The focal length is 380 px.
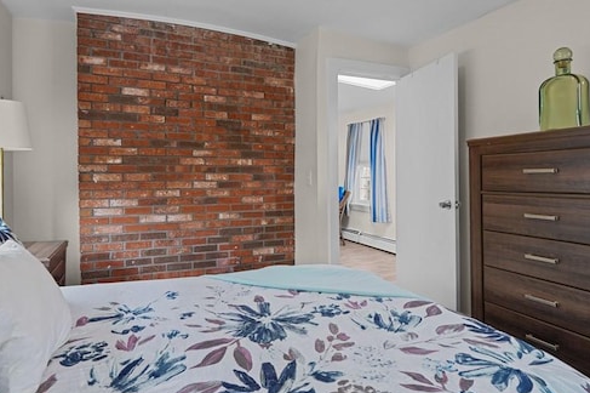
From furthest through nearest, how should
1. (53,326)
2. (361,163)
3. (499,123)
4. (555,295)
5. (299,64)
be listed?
(361,163) → (299,64) → (499,123) → (555,295) → (53,326)

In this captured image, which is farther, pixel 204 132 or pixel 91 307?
pixel 204 132

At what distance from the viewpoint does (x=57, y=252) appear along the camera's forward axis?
2.17 meters

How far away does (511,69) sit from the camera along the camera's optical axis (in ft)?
8.55

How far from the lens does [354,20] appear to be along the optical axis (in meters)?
2.85

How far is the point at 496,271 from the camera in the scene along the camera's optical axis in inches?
85.8

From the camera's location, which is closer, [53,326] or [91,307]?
[53,326]

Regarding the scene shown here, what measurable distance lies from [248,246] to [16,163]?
1887mm

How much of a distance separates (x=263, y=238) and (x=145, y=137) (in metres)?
1.29

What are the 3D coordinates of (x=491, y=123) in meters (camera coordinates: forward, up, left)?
(2.78, 0.54, -1.44)

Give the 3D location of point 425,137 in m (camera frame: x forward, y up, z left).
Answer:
(3.06, 0.48, -1.06)

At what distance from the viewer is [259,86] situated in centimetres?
324

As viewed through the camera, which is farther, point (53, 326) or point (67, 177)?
point (67, 177)

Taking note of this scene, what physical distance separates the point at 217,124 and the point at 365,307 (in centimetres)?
216

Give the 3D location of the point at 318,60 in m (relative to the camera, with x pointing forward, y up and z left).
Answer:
(3.01, 1.11, -0.18)

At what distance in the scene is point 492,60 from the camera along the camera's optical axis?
2.73m

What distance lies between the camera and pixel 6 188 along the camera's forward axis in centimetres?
263

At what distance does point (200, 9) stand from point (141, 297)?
2.14 meters

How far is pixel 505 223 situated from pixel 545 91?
76 cm

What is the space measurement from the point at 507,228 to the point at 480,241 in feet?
0.66

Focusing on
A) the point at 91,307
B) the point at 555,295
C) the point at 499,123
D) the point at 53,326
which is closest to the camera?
the point at 53,326

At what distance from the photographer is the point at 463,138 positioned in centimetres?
301

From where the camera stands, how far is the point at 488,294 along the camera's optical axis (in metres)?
2.23
